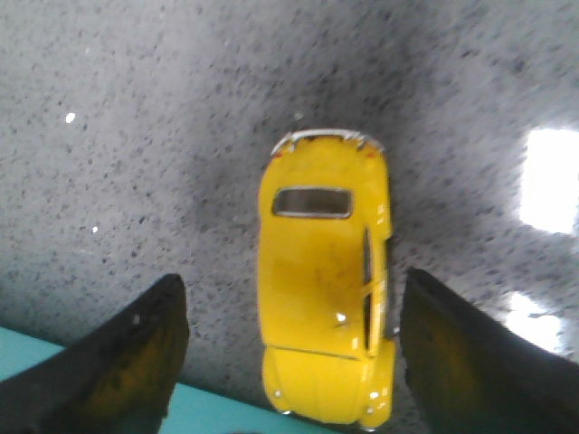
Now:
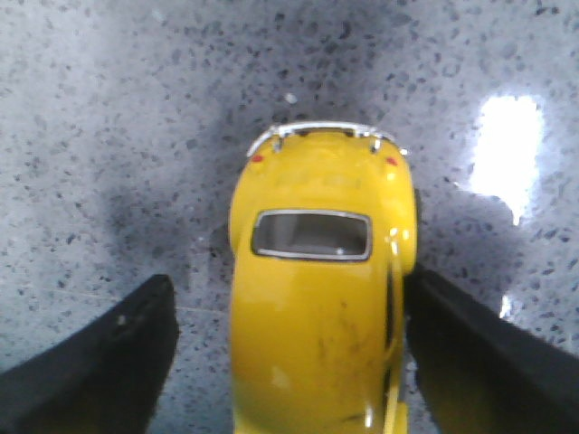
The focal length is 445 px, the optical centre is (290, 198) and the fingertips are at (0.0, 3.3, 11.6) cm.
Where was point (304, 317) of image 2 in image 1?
[305, 255]
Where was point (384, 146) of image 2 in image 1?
[365, 147]
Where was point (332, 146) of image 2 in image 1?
[329, 146]
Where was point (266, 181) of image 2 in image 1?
[283, 169]
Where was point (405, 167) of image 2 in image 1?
[381, 160]
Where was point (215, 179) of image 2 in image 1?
[246, 174]
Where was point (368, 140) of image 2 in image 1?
[355, 143]
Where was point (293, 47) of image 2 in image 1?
[298, 80]
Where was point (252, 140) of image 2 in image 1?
[274, 144]
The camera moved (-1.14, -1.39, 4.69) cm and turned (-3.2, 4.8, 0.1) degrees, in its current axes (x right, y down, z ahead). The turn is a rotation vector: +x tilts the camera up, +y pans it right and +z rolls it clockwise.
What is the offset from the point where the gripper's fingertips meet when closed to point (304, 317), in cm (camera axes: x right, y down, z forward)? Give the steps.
In image 1: (305, 255)
Lens distortion: small
With the camera's turn undone = (305, 255) rotated by (3.2, -4.8, -0.1) degrees = (268, 230)
Shift in y = 230 − 317 = -87 px
Pixels from centre = 230 − 198 = 32 px
Depth = (focal length × move down − pixels from centre × move ahead) ÷ shift = (445 × (-1.39) − 32 × 4.69) ÷ (-87) = (-618.55 − 150.08) ÷ (-87) = -768.63 ÷ (-87) = 8.8 cm
Right of the camera = (x − centre x) × depth ÷ focal length = (304 − 290) × 8.8 ÷ 445 = 0.3 cm
Down from the camera = (y − centre y) × depth ÷ focal length = (317 − 198) × 8.8 ÷ 445 = 2.4 cm
From the fingertips = (right, down, depth) − fingertips = (0.3, 2.4, 8.8) − (0.0, 3.3, 11.6) = (0.3, -0.9, -2.8) cm
Would closing now pinch that exact spot? no
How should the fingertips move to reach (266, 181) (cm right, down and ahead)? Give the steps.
In image 1: (283, 169)
Lens distortion: small
With the camera's turn undone = (283, 169) rotated by (3.2, -4.8, -0.1) degrees = (245, 144)
Shift in y = 144 − 181 = -37 px
Pixels from centre = 144 − 198 = -54 px
Depth = (focal length × move down − pixels from centre × move ahead) ÷ shift = (445 × (-1.39) − (-54) × 4.69) ÷ (-37) = (-618.55 − (-253.26)) ÷ (-37) = -365.29 ÷ (-37) = 9.9 cm
Right of the camera = (x − centre x) × depth ÷ focal length = (266 − 290) × 9.9 ÷ 445 = -0.5 cm
Down from the camera = (y − centre y) × depth ÷ focal length = (181 − 198) × 9.9 ÷ 445 = -0.4 cm
From the fingertips = (right, down, depth) − fingertips = (-0.5, -0.4, 9.9) − (0.0, 3.3, 11.6) = (-0.5, -3.7, -1.7) cm
Would closing now pinch that exact spot? no
